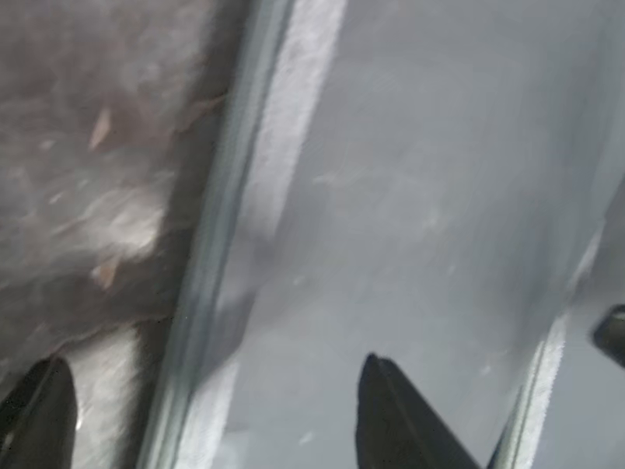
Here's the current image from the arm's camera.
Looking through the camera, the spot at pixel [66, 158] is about 76 millimeters away.
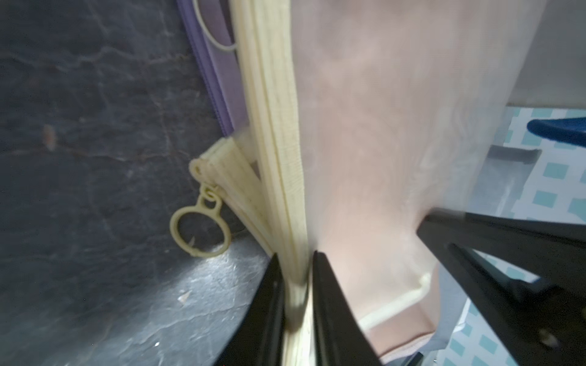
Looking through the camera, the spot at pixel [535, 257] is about 89 millimeters away.
